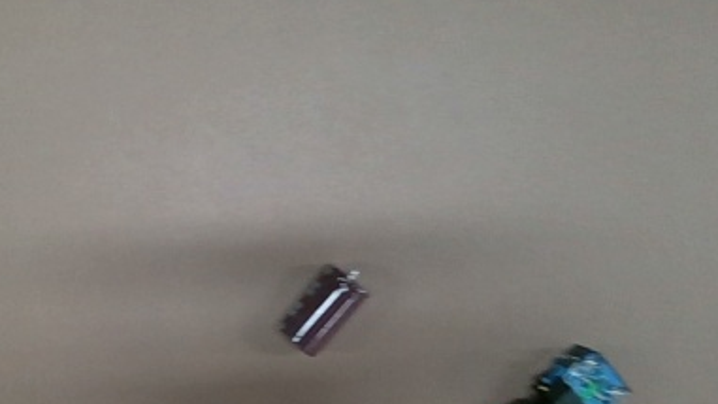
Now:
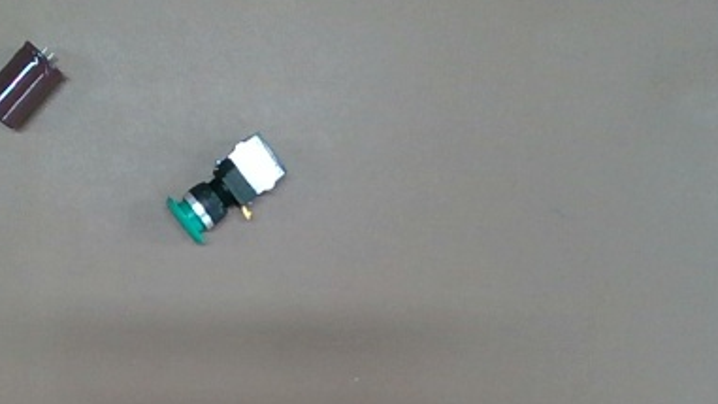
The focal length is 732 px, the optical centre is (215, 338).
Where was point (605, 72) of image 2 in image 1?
out of view
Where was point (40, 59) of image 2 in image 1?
[347, 285]
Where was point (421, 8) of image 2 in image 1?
out of view
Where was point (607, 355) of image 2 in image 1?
out of view
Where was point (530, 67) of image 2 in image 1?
out of view
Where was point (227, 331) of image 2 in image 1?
out of view
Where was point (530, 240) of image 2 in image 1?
out of view
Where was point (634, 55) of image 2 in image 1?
out of view
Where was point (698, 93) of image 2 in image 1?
out of view
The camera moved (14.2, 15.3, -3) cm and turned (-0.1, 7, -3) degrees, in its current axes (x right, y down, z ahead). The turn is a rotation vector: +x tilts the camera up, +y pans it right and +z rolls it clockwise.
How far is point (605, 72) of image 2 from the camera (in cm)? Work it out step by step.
In image 1: out of view, so can't triangulate
Depth by eye ~ 50.2 cm
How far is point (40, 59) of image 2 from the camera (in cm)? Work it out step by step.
In image 1: (347, 285)
Lens distortion: small
With the camera's turn undone = (347, 285) rotated by (0.1, -7, 3) degrees = (259, 289)
Parallax in y = 289 - 59 = 230 px
Pixels from centre = 289 - 338 = -49 px
Depth = (focal length * move down - pixels from centre * move ahead) / parallax = (732 * 15.3 - (-49) * (-3)) / 230 = (11199.6 - 147) / 230 = 11052.6 / 230 = 48.1 cm
